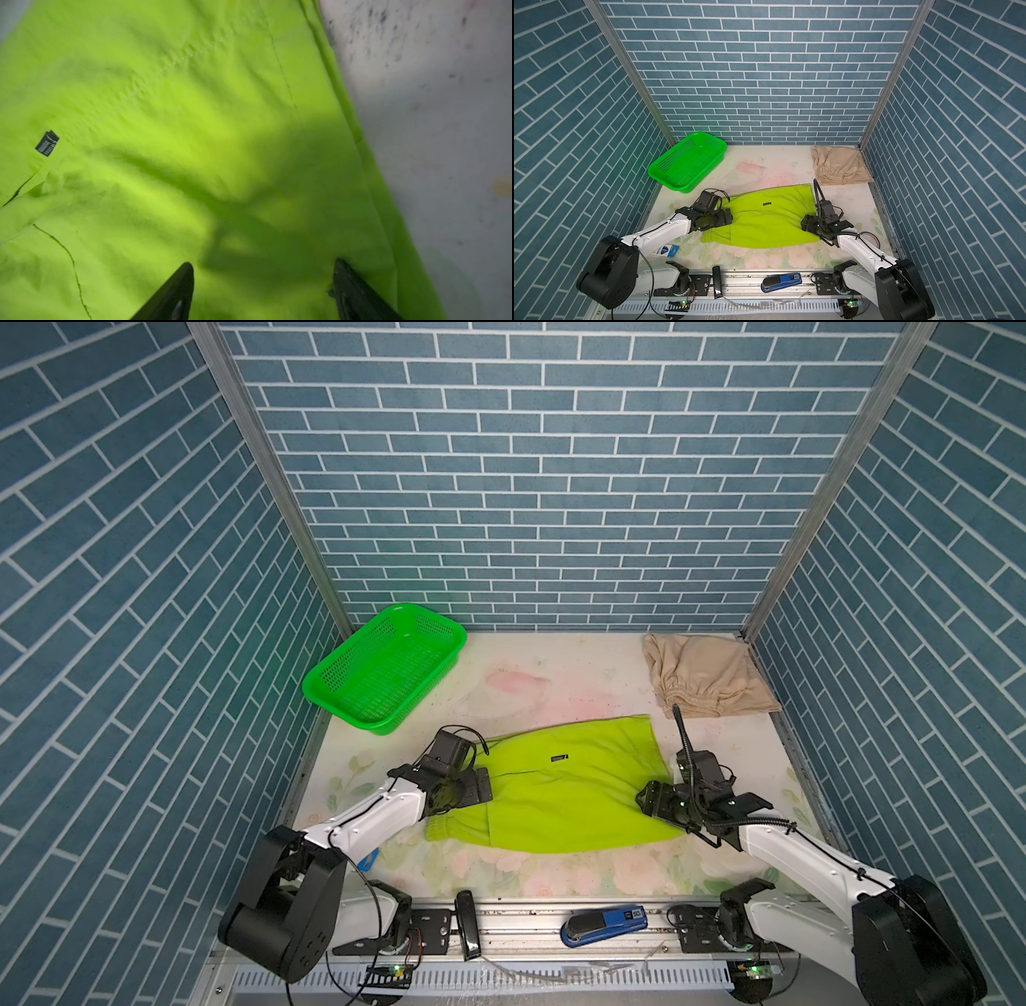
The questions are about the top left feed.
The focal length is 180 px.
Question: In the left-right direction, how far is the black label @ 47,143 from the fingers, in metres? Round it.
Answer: Left 0.15 m.

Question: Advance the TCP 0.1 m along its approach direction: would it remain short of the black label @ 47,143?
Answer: No.

